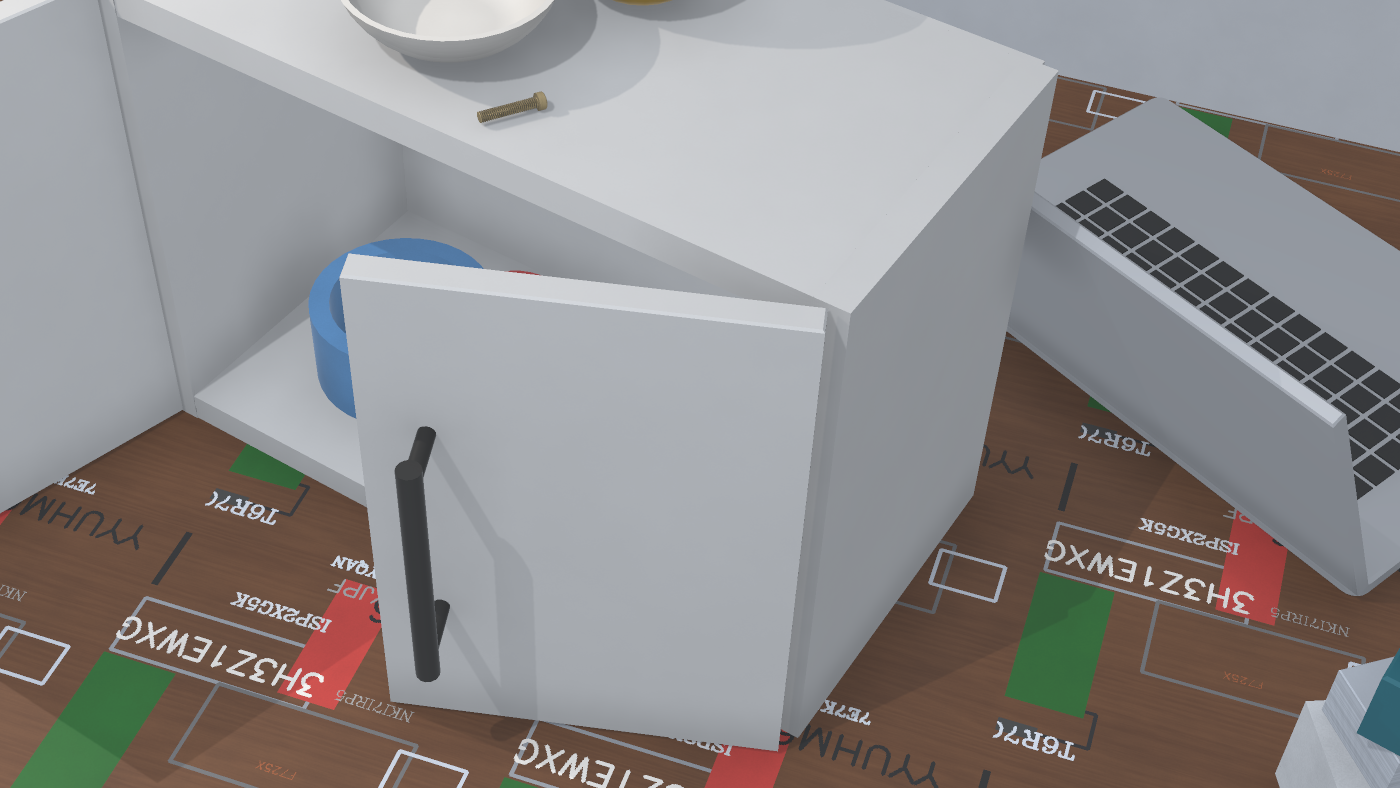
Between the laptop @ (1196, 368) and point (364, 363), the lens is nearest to point (364, 363).
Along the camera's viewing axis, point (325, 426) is 107 cm out.
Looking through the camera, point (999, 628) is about 101 cm away.
